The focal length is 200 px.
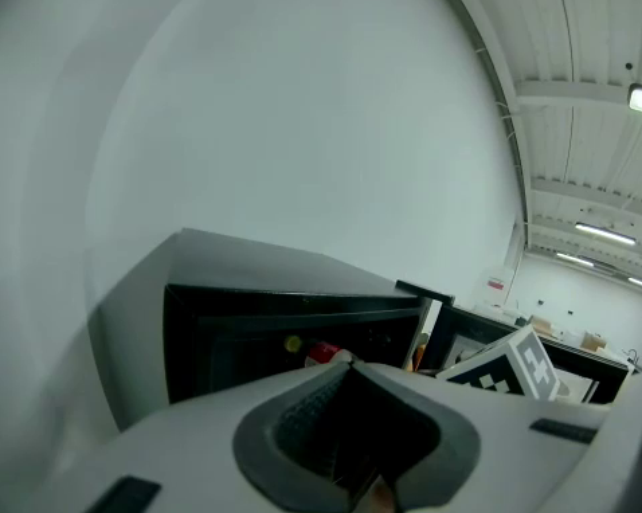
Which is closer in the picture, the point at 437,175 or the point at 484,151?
the point at 437,175

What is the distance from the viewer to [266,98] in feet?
1.309

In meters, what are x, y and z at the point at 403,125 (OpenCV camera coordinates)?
(0.295, -0.494, 0.643)

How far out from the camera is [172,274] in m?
0.137

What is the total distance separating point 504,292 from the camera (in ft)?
5.630

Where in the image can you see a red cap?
[324, 355]

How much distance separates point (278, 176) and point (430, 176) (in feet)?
2.304

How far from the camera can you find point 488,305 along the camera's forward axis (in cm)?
184.3

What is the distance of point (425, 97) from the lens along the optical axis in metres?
0.665

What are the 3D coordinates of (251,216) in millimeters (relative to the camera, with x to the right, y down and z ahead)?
(-161, -92, 462)

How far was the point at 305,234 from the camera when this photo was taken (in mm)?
553

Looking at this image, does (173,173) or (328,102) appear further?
(328,102)

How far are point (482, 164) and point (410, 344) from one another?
60.78 inches

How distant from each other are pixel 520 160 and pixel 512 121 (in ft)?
2.610

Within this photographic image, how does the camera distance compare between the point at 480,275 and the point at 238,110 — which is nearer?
the point at 238,110

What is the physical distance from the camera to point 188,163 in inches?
14.12

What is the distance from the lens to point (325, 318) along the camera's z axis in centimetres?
18.9

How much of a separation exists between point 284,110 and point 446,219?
3.153 ft

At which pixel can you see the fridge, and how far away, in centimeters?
(262, 327), 15.3 centimeters
